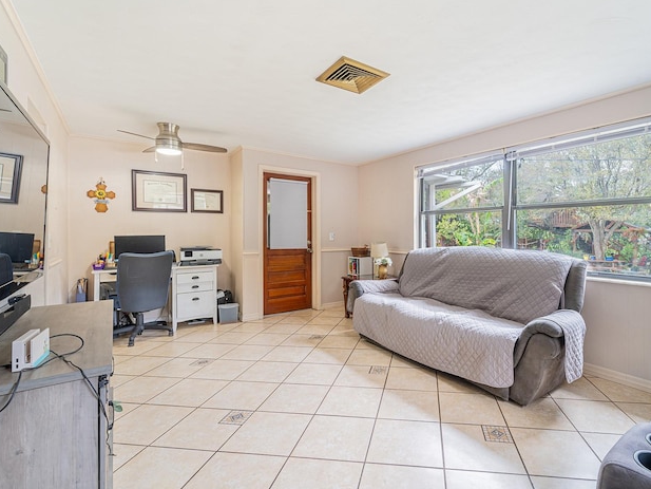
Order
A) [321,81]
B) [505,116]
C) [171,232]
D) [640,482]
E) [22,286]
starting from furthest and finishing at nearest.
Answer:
[171,232] → [505,116] → [321,81] → [22,286] → [640,482]

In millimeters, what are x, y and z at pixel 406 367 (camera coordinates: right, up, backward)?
(707, -1065, -2711)

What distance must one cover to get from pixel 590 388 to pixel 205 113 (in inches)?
152

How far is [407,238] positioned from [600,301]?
2045 millimetres

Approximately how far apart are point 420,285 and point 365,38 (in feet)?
8.04

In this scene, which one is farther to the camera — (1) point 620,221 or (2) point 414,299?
(2) point 414,299

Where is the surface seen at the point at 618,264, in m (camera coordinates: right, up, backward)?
(2.37, -0.16, -2.52)

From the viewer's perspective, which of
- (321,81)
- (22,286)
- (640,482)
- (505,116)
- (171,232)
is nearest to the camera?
(640,482)

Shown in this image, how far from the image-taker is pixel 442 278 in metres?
3.25

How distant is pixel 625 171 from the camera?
248 centimetres

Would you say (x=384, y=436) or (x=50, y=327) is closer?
(x=50, y=327)

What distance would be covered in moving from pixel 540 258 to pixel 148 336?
4023 millimetres

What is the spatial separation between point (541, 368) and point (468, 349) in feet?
1.42

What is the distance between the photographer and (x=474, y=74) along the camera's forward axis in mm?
2163

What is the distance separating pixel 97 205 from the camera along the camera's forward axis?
355 centimetres

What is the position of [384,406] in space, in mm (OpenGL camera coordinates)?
(395, -1079, -2080)

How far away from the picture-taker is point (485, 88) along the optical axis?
236cm

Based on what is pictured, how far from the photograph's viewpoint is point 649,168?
7.76 feet

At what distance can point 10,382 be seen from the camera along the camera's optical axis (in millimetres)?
815

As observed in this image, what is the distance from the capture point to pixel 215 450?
1657mm

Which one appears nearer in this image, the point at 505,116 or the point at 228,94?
the point at 228,94

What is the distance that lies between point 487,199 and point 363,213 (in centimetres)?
194

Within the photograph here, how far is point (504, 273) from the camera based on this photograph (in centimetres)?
276
